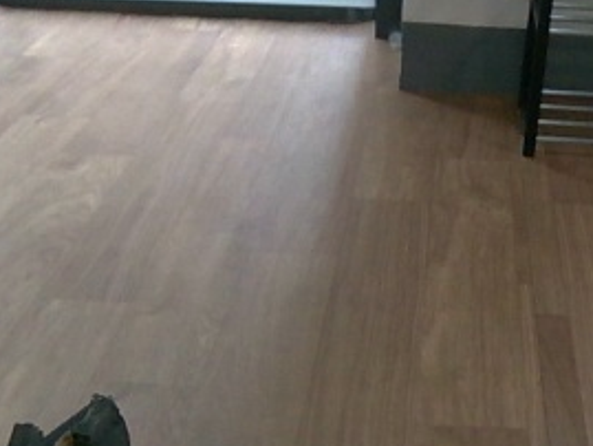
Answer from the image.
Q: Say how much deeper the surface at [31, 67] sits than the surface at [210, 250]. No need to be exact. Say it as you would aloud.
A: two feet
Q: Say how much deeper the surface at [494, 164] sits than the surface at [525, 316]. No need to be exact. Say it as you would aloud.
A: one foot
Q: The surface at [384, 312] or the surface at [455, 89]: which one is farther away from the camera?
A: the surface at [455, 89]
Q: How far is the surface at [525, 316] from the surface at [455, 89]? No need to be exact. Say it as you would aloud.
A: two feet
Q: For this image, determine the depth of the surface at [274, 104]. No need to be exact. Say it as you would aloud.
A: five feet
